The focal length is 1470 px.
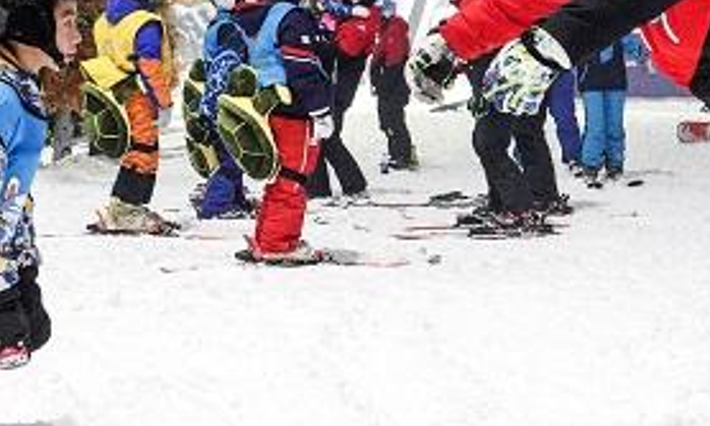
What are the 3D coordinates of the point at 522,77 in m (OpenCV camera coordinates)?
(0.36, -0.29, 3.18)

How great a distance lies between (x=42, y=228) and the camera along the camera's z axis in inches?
431

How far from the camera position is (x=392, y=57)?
698 inches

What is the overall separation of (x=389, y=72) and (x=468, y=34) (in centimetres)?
1369

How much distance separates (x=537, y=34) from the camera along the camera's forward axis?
3200 mm

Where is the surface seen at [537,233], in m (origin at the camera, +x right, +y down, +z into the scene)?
(1.28, 0.14, 10.22)

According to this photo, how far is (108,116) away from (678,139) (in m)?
13.2

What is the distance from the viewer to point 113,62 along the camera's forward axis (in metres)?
10.4

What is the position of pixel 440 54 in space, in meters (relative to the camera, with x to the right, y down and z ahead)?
(0.21, -0.38, 3.54)

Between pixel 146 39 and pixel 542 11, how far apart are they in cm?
685

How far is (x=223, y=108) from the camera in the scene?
29.7 ft

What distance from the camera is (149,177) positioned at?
10.6 m

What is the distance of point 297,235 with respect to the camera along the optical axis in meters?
8.85

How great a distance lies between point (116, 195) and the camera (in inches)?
414

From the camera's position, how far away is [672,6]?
10.9ft

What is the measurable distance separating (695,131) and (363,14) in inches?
269
